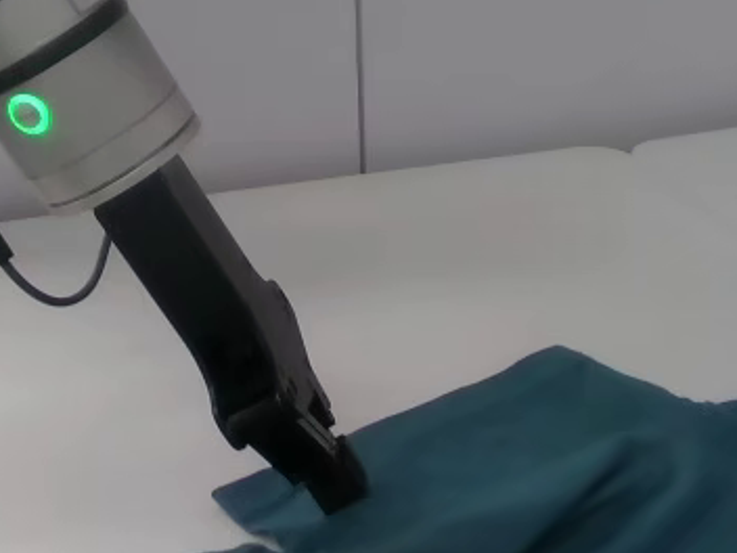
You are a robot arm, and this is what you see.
The estimated depth of point (132, 336) from the camera is 0.645 m.
From where the picture was taken, point (78, 179) is about 0.394 m away.
The distance from the camera to point (616, 417) is 0.549 m.
Between point (677, 482) and point (733, 290), the one closer to the camera is point (677, 482).
From the viewpoint of this photo, point (61, 244) is 0.751 m away.
